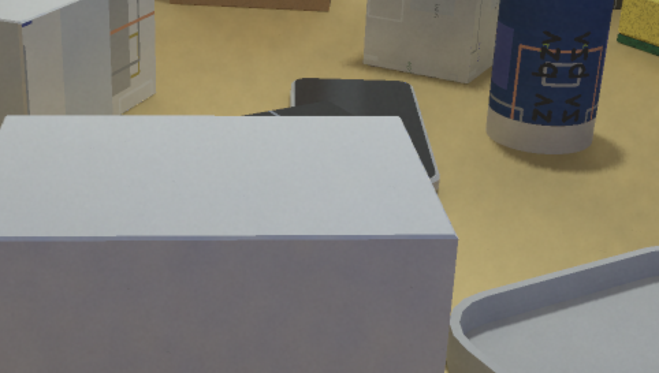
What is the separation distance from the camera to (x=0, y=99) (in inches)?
19.06

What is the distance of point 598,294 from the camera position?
16.00 inches

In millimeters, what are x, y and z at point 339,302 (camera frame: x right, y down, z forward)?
(2, 27, 255)

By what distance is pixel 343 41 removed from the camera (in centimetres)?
70.7

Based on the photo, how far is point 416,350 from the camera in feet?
0.86

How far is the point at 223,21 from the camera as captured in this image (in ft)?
2.43

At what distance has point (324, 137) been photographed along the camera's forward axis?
11.99 inches

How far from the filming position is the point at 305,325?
0.26m

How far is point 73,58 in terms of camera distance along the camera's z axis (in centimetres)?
50.9

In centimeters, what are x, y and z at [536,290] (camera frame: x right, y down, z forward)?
(7.4, 3.7, 39.0)

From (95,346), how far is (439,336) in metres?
0.08

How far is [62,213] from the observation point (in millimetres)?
252

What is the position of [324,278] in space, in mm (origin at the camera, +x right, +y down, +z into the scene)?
(-1, 21, 252)
